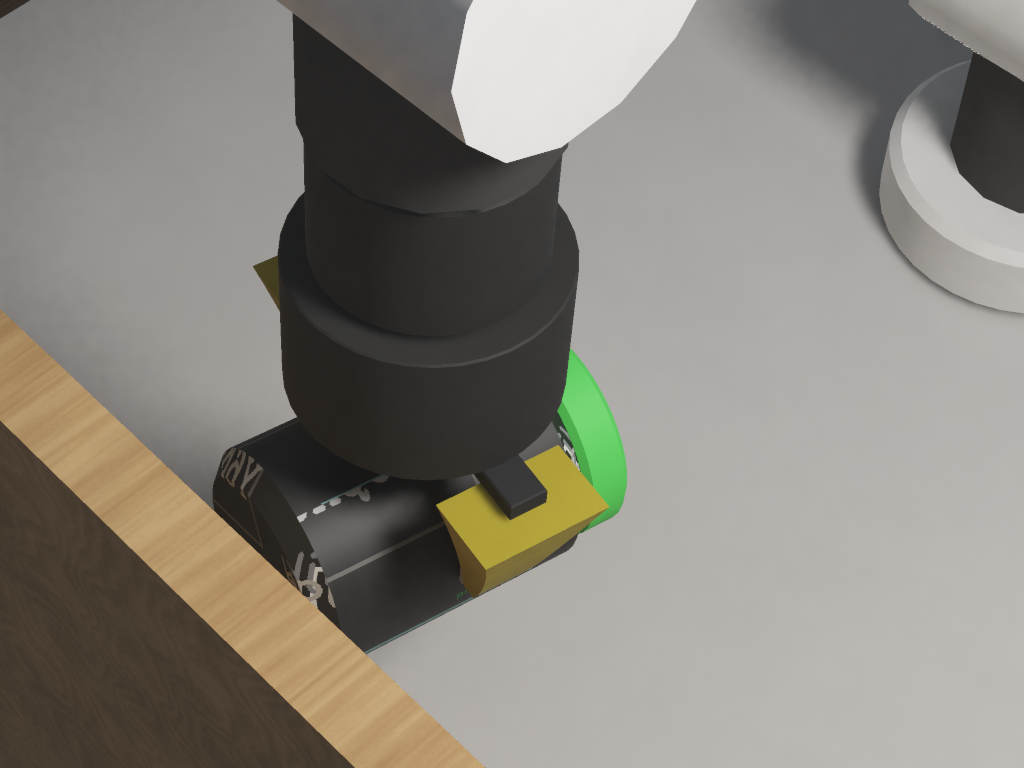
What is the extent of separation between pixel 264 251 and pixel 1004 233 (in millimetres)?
288

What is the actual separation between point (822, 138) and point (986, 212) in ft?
0.308

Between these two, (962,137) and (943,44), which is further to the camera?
(943,44)

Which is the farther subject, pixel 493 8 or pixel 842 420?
pixel 842 420

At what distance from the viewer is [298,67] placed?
0.518 meters

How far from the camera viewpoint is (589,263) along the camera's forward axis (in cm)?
89.8

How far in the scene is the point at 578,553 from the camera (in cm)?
81.9

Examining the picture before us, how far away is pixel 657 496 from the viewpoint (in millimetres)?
834

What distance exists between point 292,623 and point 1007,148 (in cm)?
44.1

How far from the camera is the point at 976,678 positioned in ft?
2.596

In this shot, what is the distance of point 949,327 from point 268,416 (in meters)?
0.265

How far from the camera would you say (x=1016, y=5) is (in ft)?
2.586

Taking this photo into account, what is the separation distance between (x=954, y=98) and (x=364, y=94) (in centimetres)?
46.1

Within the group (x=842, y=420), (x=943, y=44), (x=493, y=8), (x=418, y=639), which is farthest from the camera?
(x=943, y=44)

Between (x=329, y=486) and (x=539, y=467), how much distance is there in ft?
0.191

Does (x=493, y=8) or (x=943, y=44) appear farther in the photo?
(x=943, y=44)

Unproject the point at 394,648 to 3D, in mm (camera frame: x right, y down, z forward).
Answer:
(-41, 93, 795)

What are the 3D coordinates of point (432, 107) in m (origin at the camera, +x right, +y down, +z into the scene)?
(-0.016, -0.057, 0.465)

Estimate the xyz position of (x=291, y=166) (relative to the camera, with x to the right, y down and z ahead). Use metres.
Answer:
(-0.090, -0.089, 0.926)

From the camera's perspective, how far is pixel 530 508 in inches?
23.28

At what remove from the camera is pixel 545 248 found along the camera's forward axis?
558 millimetres

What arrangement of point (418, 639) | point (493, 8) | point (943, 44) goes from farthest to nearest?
point (943, 44) → point (418, 639) → point (493, 8)

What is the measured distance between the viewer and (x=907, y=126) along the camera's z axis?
2.938ft
